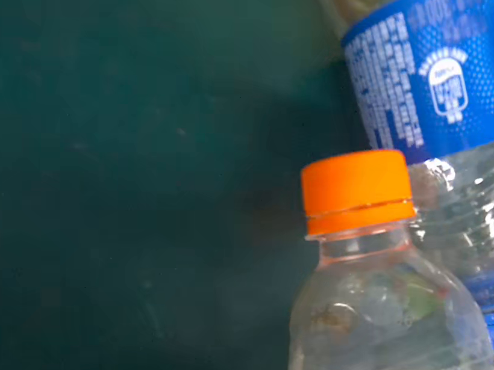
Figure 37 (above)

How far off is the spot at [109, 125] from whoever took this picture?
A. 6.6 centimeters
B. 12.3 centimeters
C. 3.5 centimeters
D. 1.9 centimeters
B

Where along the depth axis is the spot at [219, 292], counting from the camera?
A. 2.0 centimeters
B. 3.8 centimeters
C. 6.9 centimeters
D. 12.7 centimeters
D

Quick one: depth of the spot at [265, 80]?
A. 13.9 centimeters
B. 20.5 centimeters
A

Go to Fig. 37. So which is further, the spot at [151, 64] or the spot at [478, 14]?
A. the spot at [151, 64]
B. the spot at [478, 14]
A

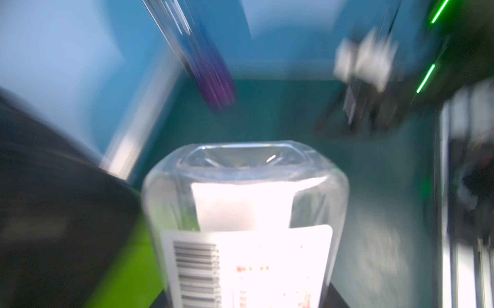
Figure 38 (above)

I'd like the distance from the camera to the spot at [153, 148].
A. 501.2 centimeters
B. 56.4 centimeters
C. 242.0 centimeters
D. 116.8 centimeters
B

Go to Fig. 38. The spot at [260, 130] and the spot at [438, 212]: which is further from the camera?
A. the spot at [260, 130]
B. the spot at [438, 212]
A

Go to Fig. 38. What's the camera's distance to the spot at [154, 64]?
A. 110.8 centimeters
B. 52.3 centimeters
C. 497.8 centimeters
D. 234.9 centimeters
B

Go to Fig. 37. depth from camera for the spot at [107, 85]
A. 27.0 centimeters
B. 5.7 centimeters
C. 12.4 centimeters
C

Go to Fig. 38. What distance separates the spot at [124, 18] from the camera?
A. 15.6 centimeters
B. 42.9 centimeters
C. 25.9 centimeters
B

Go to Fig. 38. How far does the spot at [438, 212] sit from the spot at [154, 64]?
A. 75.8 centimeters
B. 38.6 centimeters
A

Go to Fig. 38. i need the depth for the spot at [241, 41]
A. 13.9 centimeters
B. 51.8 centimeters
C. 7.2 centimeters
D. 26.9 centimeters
B

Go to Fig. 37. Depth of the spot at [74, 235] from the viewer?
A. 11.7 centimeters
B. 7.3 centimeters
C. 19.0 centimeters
A

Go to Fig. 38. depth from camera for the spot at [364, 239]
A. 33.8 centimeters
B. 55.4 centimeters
A

